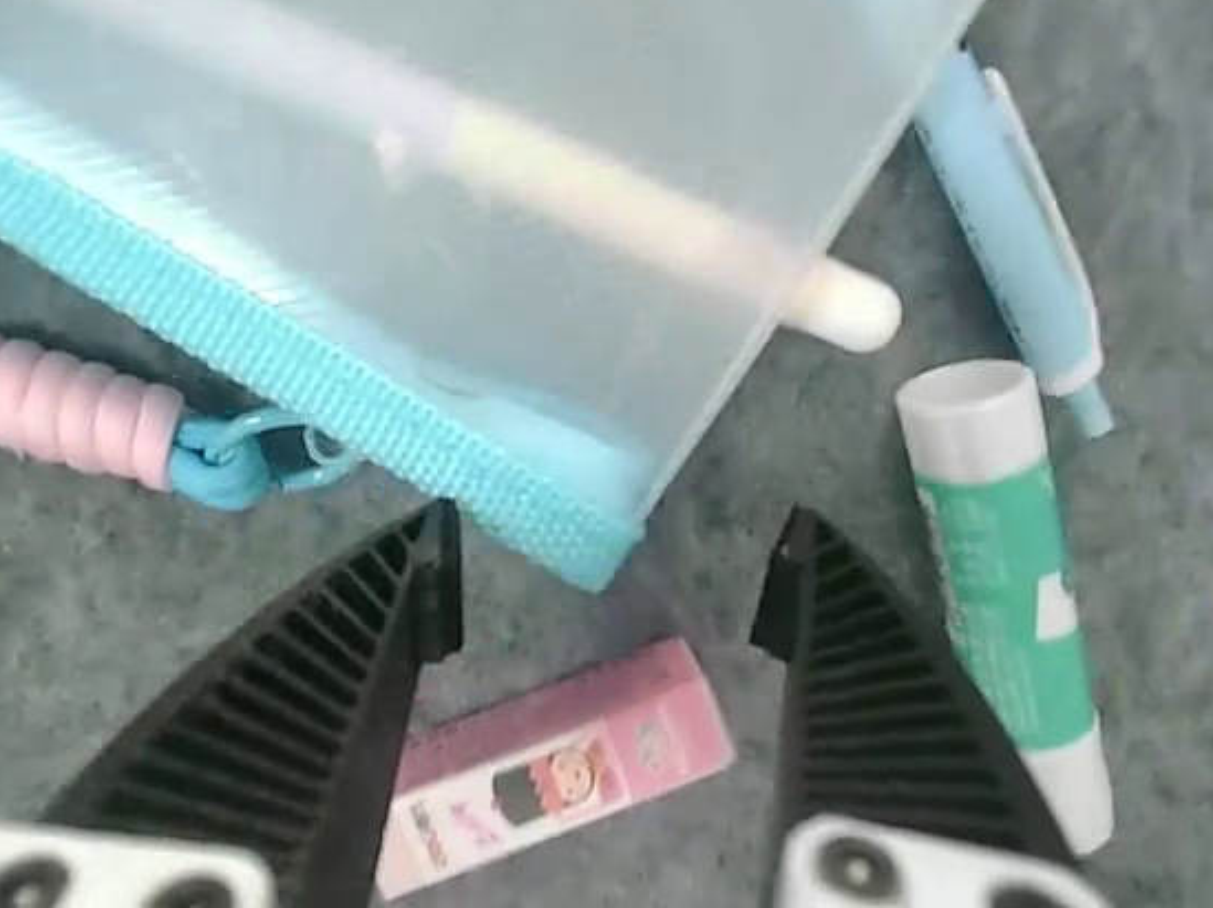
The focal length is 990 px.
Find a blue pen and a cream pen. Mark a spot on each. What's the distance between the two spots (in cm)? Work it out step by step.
Blue pen: pixel (1013, 224), depth ~ 15.6 cm
Cream pen: pixel (484, 157), depth ~ 14.5 cm
Difference across the image ~ 8.2 cm
Depth difference = 15.6 - 14.5 = 1.1 cm
Distance = sqrt(difference across the image**2 + depth difference**2) = sqrt(8.2**2 + 1.1**2) = 8.3 cm
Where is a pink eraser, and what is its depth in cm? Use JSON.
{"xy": [560, 763], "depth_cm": 15.2}
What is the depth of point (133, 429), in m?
0.141
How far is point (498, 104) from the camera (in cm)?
14.4
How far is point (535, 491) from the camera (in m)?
0.141
